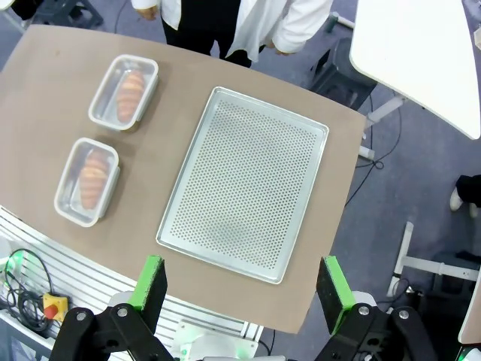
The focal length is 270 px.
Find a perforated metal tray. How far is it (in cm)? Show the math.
Pixel: (234, 213)
Edges: (216, 265), (273, 105)
Span in the image = √((273 - 216)² + (265 - 105)²) = 170 px
Actual span ≈ 41.1 cm
Distance = focal length · actual span / span in the image = 270 · 41.1 / 170 = 65.3 cm
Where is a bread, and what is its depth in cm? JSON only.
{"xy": [129, 94], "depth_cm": 61.4}
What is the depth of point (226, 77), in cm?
66.4
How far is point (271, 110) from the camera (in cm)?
66.0
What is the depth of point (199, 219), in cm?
61.9
